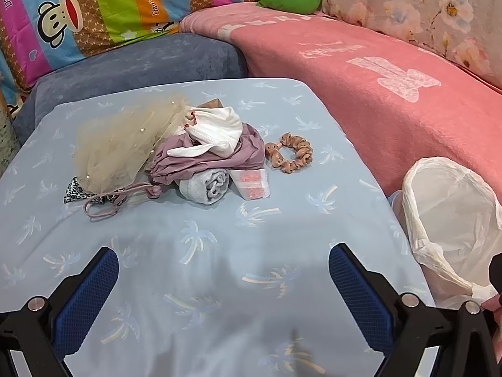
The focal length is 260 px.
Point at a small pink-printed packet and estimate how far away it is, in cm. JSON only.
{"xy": [253, 185], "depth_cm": 31.4}
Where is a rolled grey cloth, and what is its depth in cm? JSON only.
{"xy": [206, 186], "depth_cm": 29.1}
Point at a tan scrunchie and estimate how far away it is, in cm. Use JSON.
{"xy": [288, 153], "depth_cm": 38.2}
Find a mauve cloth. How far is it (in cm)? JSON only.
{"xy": [210, 159], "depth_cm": 29.5}
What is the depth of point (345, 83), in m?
0.51
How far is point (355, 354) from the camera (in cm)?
17.1
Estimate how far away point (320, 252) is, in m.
0.26
